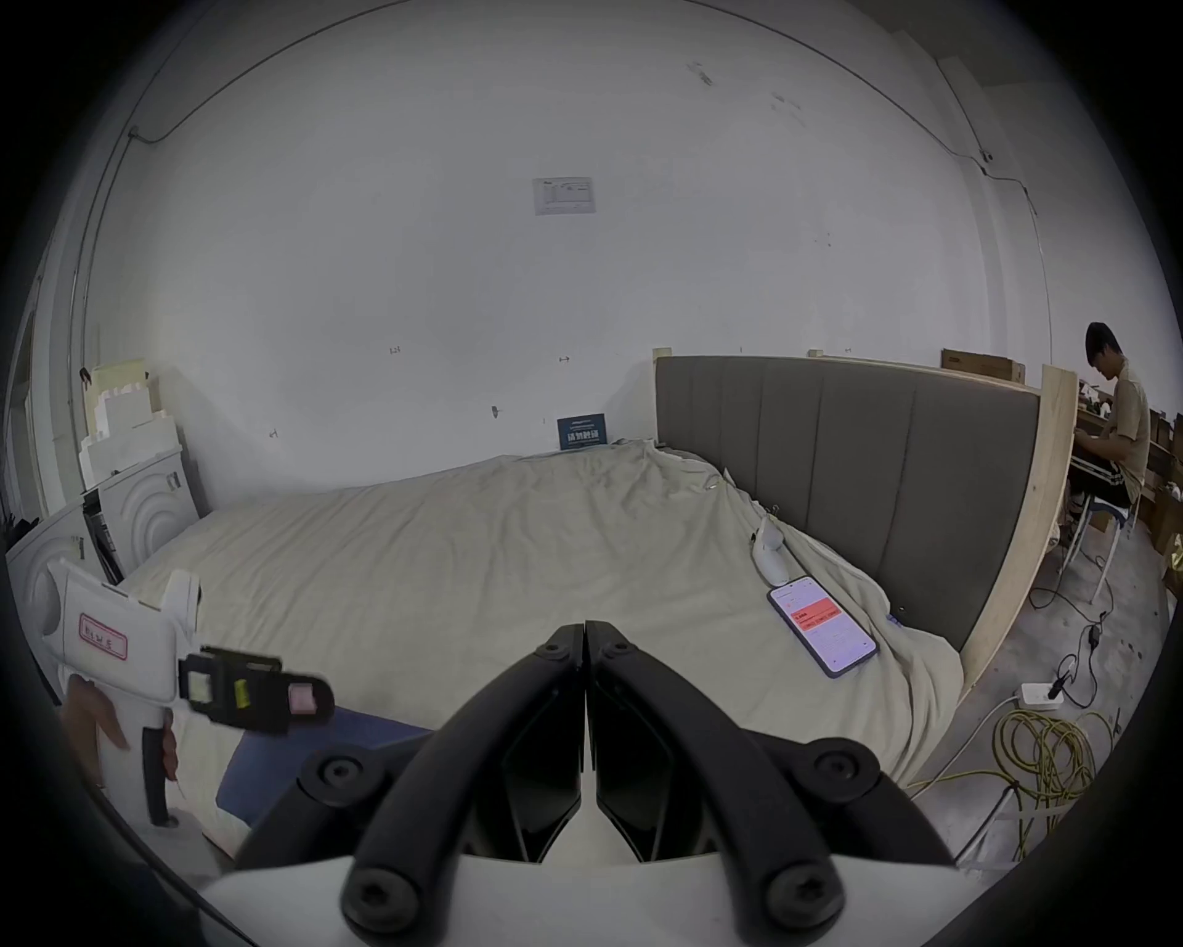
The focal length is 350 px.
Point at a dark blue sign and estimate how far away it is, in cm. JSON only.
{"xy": [577, 432], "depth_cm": 129.9}
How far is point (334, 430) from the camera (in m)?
1.11
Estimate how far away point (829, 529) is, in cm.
45.2
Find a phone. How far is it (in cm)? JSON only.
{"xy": [832, 636], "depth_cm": 32.8}
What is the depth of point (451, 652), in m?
0.39
